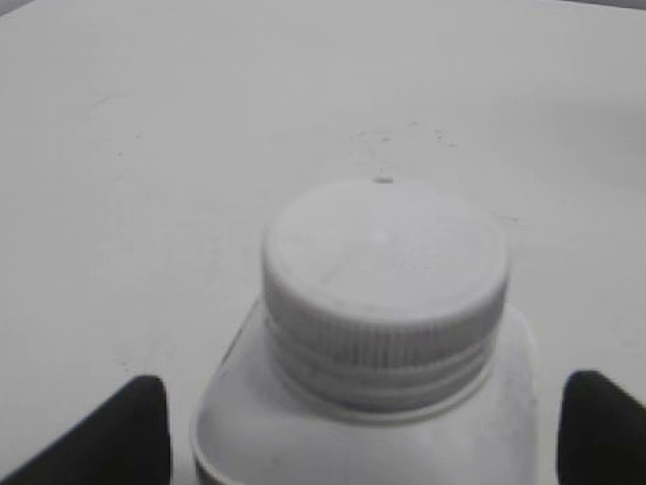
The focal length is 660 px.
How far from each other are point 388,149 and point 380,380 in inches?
11.02

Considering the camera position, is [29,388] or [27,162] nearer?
[29,388]

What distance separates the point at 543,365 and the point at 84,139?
0.863 ft

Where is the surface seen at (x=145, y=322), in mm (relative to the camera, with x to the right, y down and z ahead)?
(-67, 30, 257)

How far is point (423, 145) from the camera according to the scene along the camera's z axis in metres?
0.37

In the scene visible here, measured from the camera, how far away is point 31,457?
0.21m

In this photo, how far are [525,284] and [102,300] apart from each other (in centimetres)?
17.2

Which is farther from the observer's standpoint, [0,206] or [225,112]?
[225,112]

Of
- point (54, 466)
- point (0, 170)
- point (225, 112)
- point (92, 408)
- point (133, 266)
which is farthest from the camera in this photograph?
point (225, 112)

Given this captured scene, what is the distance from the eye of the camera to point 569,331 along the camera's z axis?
256 millimetres

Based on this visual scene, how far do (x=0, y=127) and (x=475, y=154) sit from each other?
0.26m

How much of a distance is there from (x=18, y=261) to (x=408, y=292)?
23.4 cm

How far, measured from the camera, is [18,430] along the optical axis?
0.22m

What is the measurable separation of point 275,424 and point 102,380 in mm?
148

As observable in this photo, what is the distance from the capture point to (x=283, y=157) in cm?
35.6

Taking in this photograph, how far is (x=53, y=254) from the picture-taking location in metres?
0.29

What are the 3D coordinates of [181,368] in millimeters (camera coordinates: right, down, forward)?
(-50, 44, 239)

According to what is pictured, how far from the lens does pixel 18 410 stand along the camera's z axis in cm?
22.4

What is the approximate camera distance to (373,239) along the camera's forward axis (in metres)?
0.10

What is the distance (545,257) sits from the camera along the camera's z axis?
29.2 cm

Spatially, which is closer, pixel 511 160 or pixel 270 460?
pixel 270 460

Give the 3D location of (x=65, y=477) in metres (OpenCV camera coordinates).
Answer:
(-0.033, 0.030, 0.087)

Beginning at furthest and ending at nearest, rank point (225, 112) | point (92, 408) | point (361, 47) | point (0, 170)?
point (361, 47) → point (225, 112) → point (0, 170) → point (92, 408)
